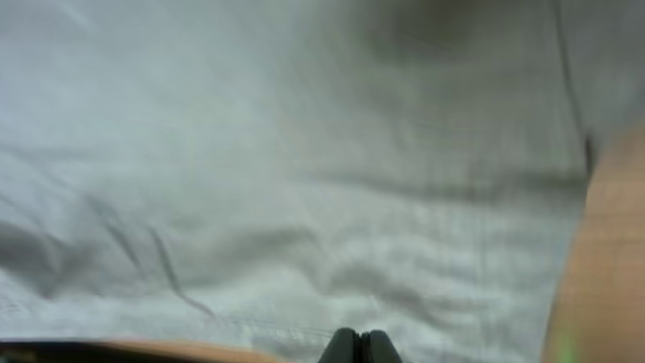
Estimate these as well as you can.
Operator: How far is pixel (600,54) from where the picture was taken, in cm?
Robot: approximately 11.4cm
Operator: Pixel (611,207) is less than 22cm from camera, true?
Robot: yes
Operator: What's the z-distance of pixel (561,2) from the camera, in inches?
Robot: approximately 4.2in
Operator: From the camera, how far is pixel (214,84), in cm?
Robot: approximately 16.8cm
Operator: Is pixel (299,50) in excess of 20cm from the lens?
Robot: no
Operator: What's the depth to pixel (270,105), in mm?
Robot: approximately 168mm
